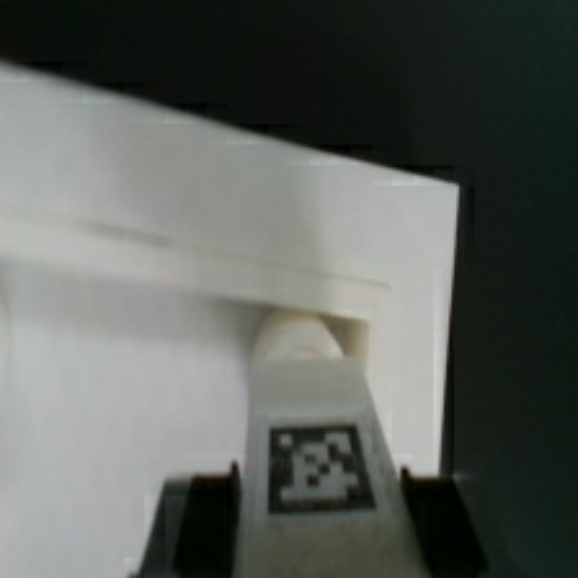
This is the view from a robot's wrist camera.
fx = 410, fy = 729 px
[request] From where this photo was taken, how far away is the panel at (156, 310) (centimeters)? Just the number.
[reply] 14.4
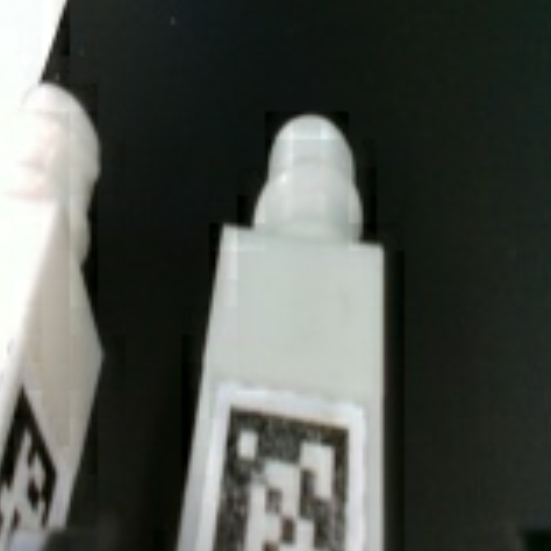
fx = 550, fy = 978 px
[request] From where this photo was taken, how far away is the white leg at (301, 413) (centimeters)? Just the number.
[reply] 8.8
